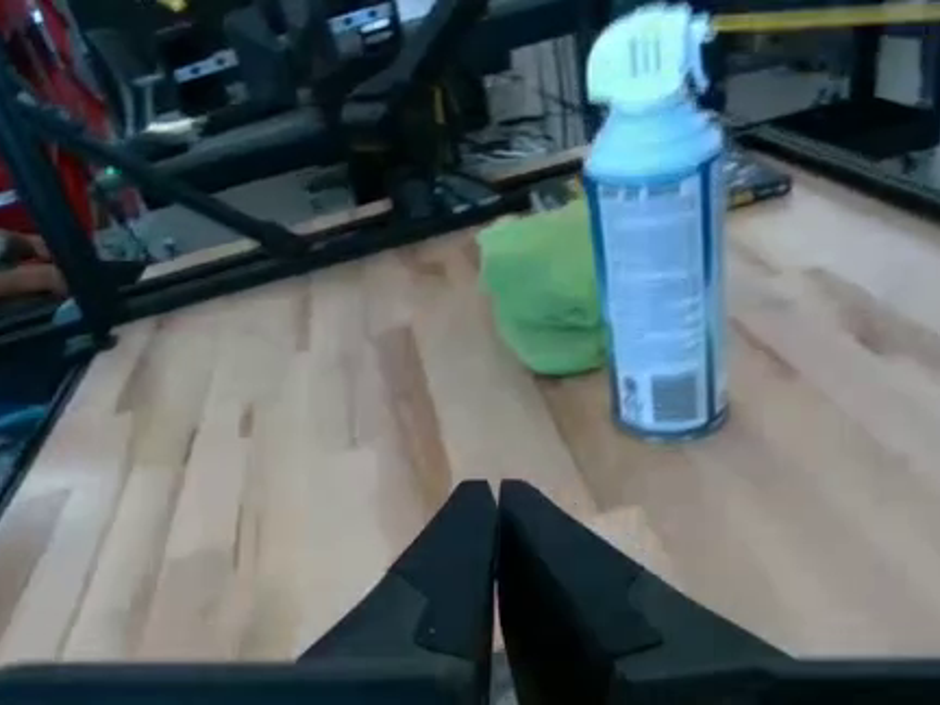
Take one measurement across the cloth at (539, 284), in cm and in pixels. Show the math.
Physical span ≈ 11.3 cm
Edge pixels: (530, 216), (551, 375)
Span in the image = √((551 - 530)² + (375 - 216)²) = 160 px
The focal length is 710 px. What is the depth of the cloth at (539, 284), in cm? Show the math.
Depth = focal length · physical span / span in the image = 710 · 11.3 / 160 = 50.1 cm
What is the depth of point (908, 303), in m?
0.464
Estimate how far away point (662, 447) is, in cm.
40.3
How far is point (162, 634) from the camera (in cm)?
36.7
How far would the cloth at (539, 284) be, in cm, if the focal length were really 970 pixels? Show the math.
Depth = focal length · physical span / span in the image = 970 · 11.3 / 160 = 68.5 cm
